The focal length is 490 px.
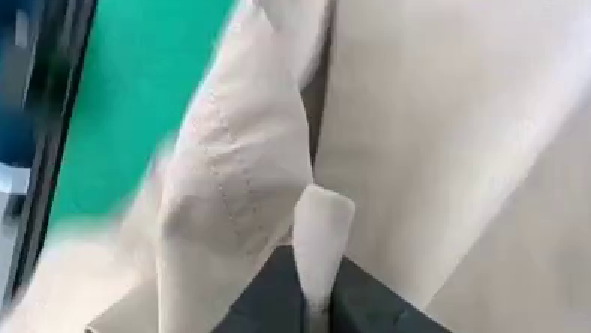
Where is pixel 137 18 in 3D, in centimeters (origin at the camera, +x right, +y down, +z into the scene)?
(-12.2, -11.3, 37.2)

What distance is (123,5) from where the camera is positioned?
1.230 ft

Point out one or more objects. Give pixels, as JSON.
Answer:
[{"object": "khaki trousers", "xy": [492, 120]}]

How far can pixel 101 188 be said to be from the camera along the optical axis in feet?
1.17

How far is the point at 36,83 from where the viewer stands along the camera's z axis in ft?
1.12

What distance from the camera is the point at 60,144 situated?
37.1 centimetres

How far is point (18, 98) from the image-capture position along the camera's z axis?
0.34 meters

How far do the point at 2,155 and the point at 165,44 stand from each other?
0.38 meters

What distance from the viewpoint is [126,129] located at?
0.36 m

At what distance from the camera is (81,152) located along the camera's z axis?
36.4cm

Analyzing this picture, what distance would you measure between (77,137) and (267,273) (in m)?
0.33

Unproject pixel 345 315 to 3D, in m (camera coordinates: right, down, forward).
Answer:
(0.008, 0.023, 0.074)

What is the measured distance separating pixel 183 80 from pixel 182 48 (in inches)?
0.95

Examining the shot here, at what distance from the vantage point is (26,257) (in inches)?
14.27
